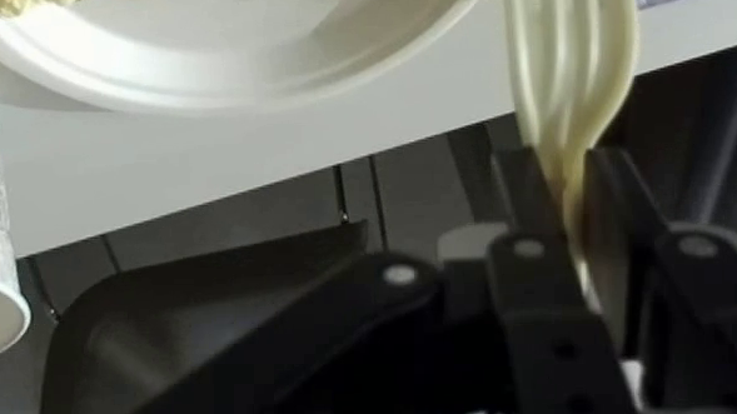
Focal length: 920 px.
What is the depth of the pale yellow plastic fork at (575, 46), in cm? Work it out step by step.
Physical span ~ 2.4 cm
Edges: (508, 51), (637, 42)
Apparent span = sqrt((637 - 508)**2 + (51 - 42)**2) = 129 px
Depth = focal length * physical span / apparent span = 920 * 2.4 / 129 = 17.1 cm
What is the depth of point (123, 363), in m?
1.416
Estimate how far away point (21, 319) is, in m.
0.334
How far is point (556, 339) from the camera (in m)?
0.099
